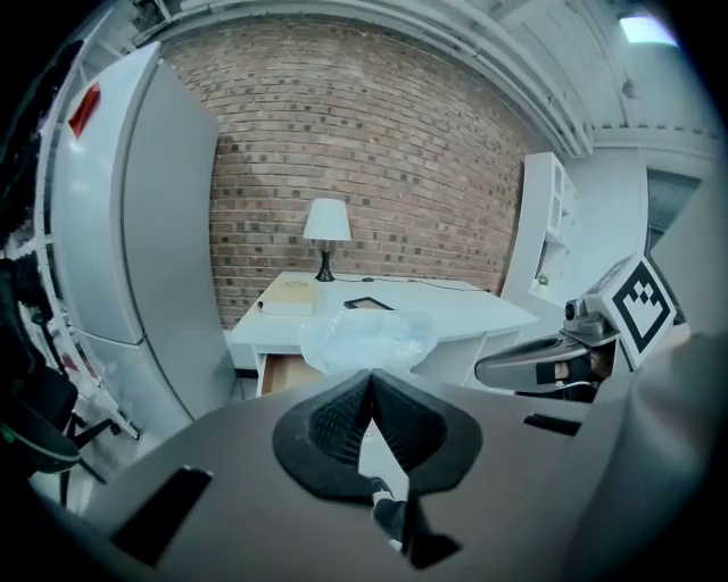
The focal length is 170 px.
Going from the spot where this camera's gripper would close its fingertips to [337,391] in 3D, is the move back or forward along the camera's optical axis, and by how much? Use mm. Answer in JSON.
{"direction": "back", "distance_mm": 32}

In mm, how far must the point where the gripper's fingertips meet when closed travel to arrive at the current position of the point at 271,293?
481

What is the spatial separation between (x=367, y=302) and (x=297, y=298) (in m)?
0.23

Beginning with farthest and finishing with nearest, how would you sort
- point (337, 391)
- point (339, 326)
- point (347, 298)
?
point (347, 298), point (339, 326), point (337, 391)

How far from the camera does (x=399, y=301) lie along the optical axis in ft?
2.19

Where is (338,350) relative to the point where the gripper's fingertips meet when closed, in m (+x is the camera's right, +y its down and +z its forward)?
(-0.027, -0.010, 0.004)

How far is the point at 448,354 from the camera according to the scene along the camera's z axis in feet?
2.66

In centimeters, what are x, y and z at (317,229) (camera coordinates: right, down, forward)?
(-20.0, -24.3, 66.9)

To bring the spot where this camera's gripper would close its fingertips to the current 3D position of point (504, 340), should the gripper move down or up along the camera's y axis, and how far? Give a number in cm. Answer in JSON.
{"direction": "down", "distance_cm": 22.8}

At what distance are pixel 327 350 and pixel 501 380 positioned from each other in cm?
15.5

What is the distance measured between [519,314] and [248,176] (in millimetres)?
1520

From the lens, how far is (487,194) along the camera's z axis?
104.5cm

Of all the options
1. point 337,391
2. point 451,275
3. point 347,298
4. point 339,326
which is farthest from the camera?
point 451,275

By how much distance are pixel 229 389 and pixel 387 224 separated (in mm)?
1408

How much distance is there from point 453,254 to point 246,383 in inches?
66.58

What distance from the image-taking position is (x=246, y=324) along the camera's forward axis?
0.39m

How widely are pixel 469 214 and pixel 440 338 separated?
1.03 metres

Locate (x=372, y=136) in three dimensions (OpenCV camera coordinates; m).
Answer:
(0.032, -0.819, 0.750)

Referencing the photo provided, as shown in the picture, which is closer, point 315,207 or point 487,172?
point 315,207

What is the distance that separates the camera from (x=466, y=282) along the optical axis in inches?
49.30

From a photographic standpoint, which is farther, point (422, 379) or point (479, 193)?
point (479, 193)

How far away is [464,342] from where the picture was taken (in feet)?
2.36

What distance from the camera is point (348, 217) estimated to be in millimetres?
877

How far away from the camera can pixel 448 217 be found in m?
1.03

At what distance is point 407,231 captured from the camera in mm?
987

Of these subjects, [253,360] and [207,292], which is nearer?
[207,292]

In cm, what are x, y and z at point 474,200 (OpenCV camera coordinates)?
(77.7, -62.9, 103.5)
